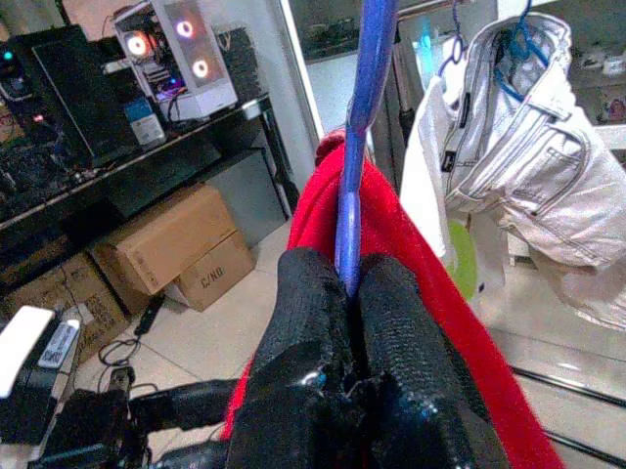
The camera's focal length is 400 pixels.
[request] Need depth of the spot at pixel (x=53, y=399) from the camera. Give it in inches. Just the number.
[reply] 6.5
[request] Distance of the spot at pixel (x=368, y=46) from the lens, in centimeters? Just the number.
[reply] 7.3
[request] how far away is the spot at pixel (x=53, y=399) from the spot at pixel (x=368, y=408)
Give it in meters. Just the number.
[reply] 0.162
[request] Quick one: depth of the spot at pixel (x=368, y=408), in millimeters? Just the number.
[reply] 60
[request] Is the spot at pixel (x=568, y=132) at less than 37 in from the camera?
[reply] Yep
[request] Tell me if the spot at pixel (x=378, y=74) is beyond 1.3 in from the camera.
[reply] Yep
